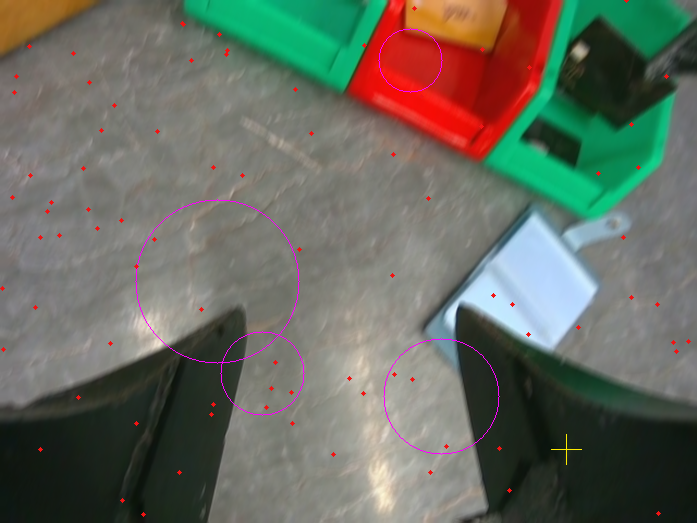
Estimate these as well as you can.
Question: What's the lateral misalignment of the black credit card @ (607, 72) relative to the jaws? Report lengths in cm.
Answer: 20.4 cm right

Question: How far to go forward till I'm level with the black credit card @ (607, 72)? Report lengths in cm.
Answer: Roughly 25.2 cm

